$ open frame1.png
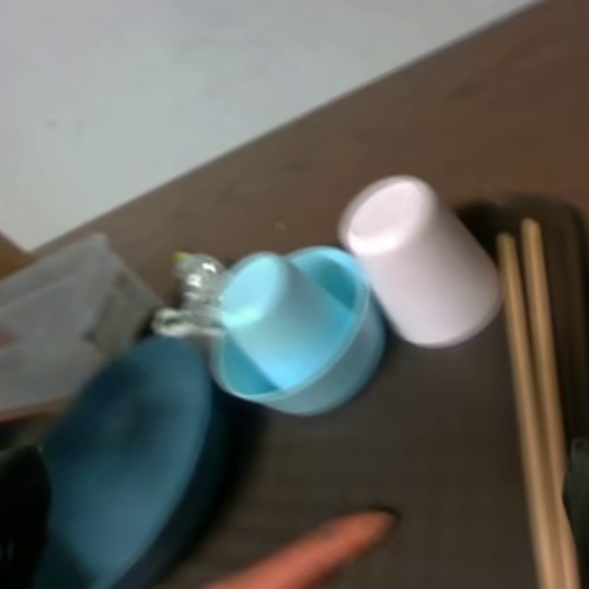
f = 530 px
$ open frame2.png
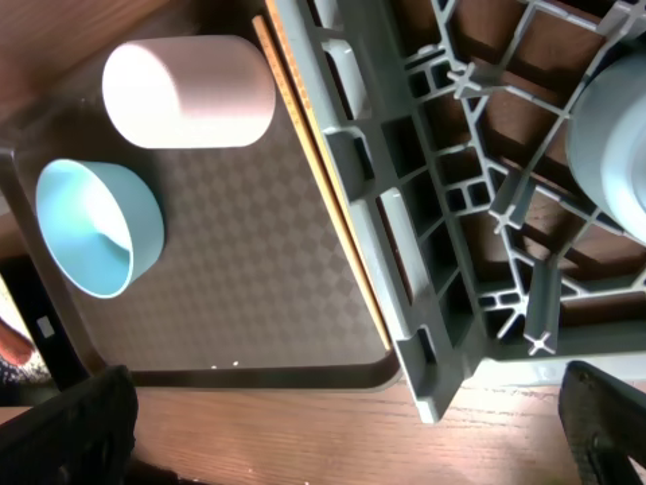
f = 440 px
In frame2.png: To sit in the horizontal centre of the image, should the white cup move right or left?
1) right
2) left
1) right

